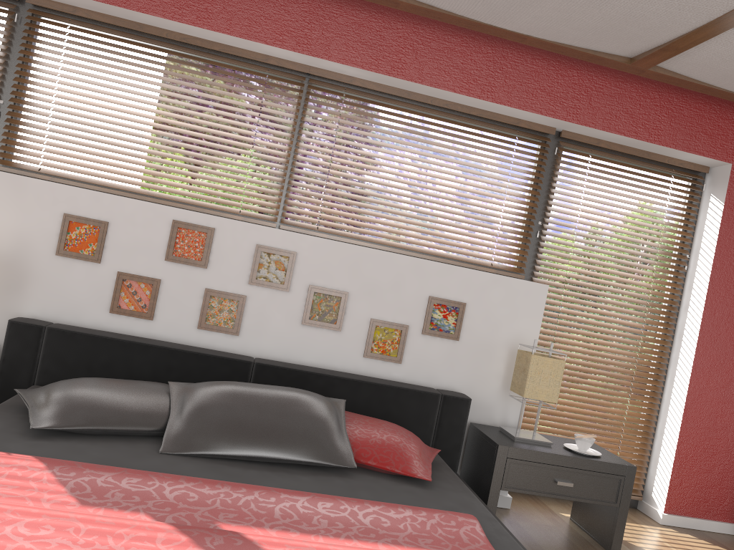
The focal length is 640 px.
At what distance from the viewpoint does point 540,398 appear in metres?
3.06

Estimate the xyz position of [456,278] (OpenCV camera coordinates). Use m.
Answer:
(0.46, 0.02, 3.29)

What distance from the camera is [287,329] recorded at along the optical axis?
3.15 metres

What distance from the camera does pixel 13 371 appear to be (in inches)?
109

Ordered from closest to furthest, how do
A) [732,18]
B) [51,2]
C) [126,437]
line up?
[126,437]
[732,18]
[51,2]

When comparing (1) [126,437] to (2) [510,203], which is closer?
(1) [126,437]

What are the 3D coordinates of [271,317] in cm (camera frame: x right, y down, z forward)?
(-47, 21, 314)

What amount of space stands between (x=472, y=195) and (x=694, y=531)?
7.52 feet

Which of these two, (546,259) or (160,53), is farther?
(546,259)

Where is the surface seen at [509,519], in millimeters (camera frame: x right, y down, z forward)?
(713, 1226, 3184)

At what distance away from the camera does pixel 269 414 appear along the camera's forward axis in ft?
7.85

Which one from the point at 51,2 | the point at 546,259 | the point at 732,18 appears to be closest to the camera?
the point at 732,18

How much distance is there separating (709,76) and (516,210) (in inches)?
45.9

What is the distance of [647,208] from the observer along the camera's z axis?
12.3 ft

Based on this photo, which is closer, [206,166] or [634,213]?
[206,166]

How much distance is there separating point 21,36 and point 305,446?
8.28 ft

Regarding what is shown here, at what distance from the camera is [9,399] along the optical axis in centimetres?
248

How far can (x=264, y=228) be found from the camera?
10.2ft

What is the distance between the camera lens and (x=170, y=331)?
3058mm

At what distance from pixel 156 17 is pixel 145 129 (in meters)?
0.55

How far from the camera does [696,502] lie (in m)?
3.67

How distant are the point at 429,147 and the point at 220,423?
197cm

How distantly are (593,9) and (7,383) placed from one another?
296 centimetres
